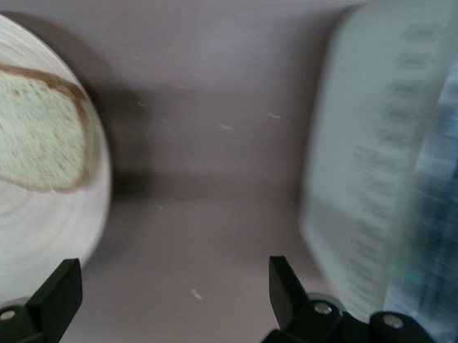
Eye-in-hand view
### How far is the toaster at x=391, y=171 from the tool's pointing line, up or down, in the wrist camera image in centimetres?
up: 4.7 cm

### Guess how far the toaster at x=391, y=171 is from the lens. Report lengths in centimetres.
16.1 cm

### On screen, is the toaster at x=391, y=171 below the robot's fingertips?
no

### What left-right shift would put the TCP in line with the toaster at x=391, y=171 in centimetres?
right: 11.0 cm

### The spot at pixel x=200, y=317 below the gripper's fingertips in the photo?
yes

